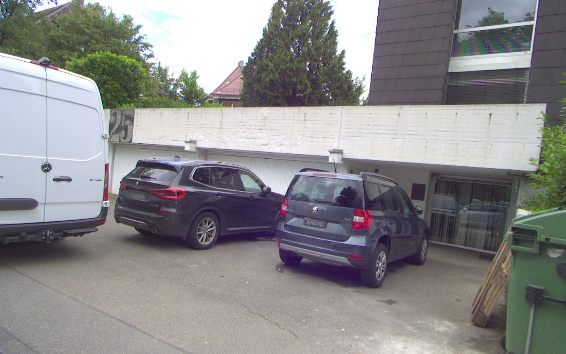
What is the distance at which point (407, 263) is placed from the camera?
24.3 ft

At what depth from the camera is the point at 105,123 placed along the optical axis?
5.53 metres

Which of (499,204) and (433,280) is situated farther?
(499,204)

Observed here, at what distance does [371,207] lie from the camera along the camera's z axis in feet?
16.6

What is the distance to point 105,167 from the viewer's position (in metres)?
5.48

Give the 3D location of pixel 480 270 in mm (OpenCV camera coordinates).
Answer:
(4177, 1893, 7320)

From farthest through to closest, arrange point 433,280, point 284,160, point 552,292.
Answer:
1. point 284,160
2. point 433,280
3. point 552,292

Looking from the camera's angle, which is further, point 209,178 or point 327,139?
point 327,139

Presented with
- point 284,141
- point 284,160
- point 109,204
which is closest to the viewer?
point 109,204

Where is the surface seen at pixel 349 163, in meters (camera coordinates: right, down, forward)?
(1.86, -0.36, 9.82)

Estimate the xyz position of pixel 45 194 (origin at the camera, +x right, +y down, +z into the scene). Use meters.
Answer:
(-3.17, 0.23, 4.75)

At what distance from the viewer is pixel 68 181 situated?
16.3 ft

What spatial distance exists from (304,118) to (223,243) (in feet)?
14.0

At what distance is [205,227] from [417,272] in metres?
4.12

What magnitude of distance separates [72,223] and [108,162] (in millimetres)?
1000

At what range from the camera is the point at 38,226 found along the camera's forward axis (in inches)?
184

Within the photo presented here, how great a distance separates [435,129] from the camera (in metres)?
8.17

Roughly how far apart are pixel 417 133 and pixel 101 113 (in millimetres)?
6615

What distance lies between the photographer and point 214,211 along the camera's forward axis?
692 centimetres

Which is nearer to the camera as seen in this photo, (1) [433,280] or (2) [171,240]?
(1) [433,280]

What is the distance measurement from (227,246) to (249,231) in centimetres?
77

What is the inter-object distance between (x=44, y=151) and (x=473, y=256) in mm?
9414

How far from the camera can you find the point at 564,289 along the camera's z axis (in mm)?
2519
